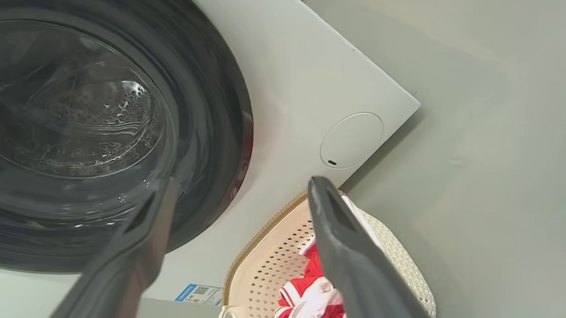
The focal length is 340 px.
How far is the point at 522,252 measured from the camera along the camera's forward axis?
0.405 m

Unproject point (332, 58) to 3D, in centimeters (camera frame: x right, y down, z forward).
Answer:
(6.3, -13.0, 45.8)

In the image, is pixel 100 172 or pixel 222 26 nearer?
pixel 222 26

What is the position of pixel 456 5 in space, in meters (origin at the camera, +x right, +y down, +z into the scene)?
(0.299, -0.264, 0.623)

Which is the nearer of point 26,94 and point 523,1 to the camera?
point 26,94

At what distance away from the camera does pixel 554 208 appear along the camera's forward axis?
0.400 m

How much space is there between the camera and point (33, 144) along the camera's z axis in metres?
0.448

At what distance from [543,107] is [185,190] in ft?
1.572

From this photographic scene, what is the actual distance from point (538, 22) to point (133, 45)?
0.539m

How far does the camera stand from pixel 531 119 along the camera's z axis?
45.7 cm

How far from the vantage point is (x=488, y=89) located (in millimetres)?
516

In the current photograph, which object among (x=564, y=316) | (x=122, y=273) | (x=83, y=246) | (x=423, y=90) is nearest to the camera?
(x=122, y=273)

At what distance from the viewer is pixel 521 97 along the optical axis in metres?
0.477

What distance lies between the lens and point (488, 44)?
1.796 ft

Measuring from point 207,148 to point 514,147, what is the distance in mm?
398

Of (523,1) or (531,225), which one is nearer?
(531,225)

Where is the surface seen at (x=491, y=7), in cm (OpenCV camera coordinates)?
(32.6, -23.7, 56.7)

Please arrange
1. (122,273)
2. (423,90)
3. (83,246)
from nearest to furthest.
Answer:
(122,273) → (83,246) → (423,90)

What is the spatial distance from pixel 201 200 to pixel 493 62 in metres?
0.473

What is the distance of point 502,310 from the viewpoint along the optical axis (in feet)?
1.300

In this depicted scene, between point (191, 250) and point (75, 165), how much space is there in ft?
0.789

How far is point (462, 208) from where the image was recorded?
477 mm
